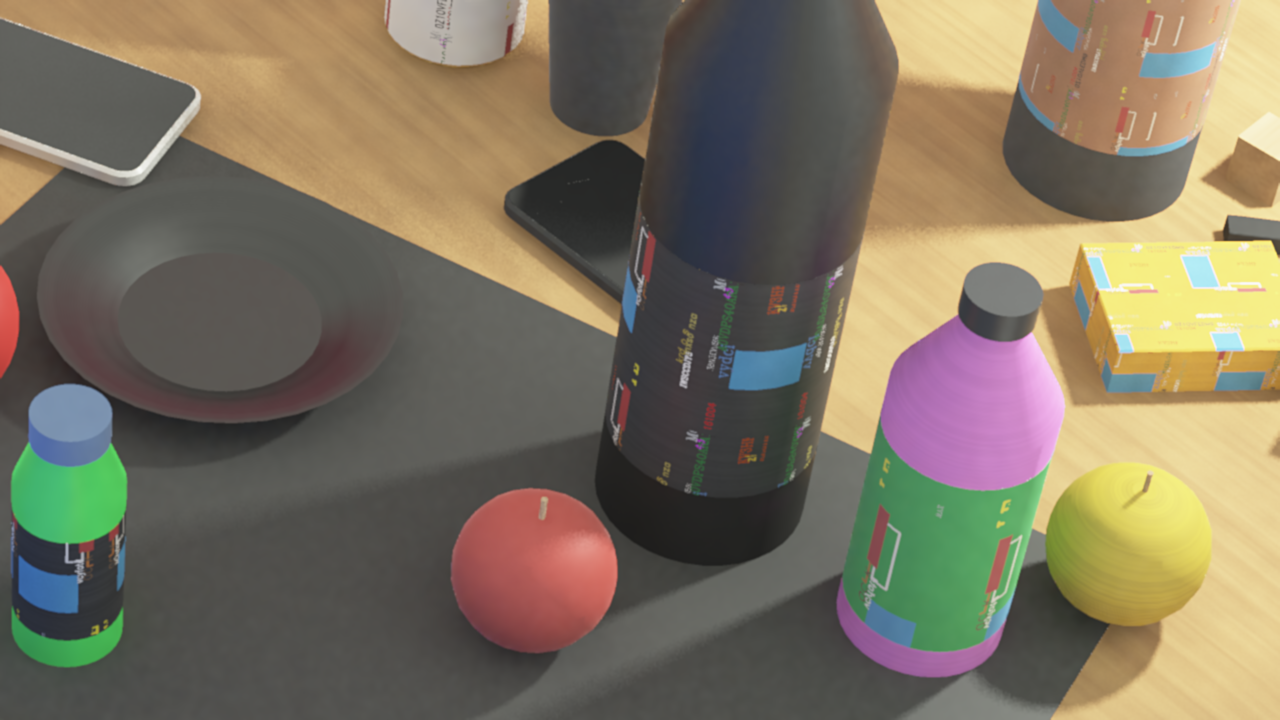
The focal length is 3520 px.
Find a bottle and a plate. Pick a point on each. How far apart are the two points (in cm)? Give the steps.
Bottle: at (953, 483), depth ≈ 133.0 cm
Plate: at (220, 299), depth ≈ 150.8 cm
Offset in the image plane ≈ 30.6 cm
Depth offset = 150.8 - 133.0 = 17.8 cm
Distance = sqrt(offset in the image plane^2 + depth offset^2) = sqrt(30.6^2 + 17.8^2) = 35.4 cm
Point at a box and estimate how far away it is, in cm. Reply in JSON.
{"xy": [1181, 314], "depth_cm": 154.5}
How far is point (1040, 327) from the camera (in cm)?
156.6
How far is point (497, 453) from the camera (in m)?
1.466
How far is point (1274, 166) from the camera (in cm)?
163.5
